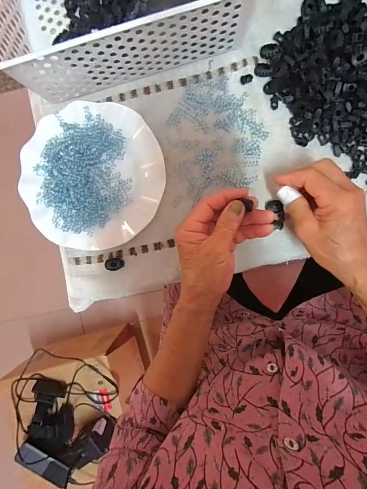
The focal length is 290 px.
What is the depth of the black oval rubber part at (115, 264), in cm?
39.2
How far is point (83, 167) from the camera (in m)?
0.36
